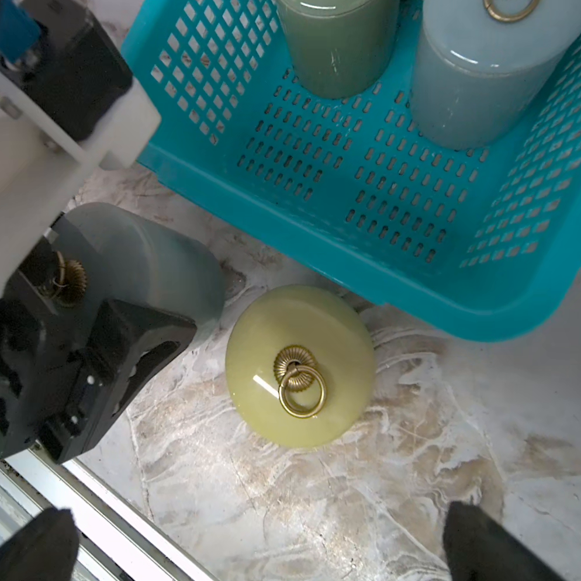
After the wrist spins the camera 360 degrees about its viewing axis, where does the teal basket @ (x=459, y=237) appear, right or left?

Right

Which way should the teal basket @ (x=459, y=237) slide to get farther from the centre of the photo, right or left?

Right

Suppose the canister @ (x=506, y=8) moved straight down the image without any sideways drift. Would it end up in the left half of the frame?

No

Is it true that the canister is anywhere but the left half of the image?

Yes

